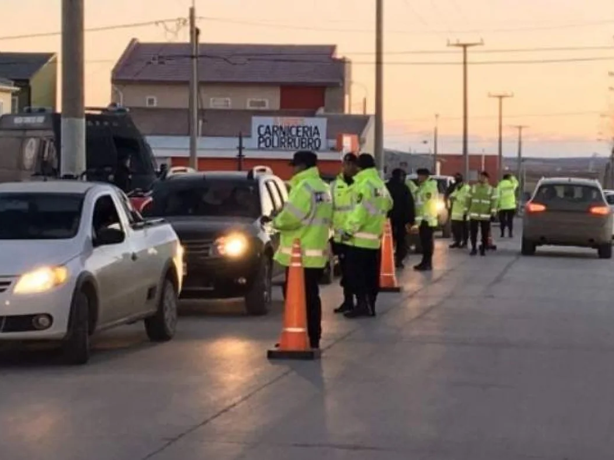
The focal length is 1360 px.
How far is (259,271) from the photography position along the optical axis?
16283 millimetres

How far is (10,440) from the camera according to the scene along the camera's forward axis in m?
8.69

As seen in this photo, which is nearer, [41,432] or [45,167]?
[41,432]

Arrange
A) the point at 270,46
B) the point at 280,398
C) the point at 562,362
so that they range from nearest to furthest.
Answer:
the point at 280,398
the point at 562,362
the point at 270,46

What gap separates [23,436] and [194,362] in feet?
11.8

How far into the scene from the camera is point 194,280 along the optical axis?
16097 mm

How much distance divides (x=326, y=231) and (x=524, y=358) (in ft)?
7.37

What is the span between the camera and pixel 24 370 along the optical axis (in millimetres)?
11762

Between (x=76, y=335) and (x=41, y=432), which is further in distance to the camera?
(x=76, y=335)

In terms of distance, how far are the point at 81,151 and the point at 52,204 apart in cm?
829

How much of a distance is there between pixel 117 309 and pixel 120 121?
53.5ft

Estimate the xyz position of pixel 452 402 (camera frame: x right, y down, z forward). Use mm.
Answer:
(1108, 1315, 10313)

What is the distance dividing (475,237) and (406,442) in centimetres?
2136

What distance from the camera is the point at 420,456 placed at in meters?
8.33

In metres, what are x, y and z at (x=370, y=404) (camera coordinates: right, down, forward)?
(0.47, 1.31, 10.14)

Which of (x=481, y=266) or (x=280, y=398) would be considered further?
(x=481, y=266)

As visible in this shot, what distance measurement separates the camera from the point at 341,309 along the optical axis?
16.8 meters

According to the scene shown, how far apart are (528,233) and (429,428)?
20.7 m

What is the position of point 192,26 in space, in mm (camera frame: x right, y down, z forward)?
(-3988, -7093, 47386)

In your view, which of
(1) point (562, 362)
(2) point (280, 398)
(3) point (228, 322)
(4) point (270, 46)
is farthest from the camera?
(4) point (270, 46)

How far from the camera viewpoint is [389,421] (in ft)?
31.1

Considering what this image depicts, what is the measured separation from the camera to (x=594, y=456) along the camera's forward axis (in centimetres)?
846

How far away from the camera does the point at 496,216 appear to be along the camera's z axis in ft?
140
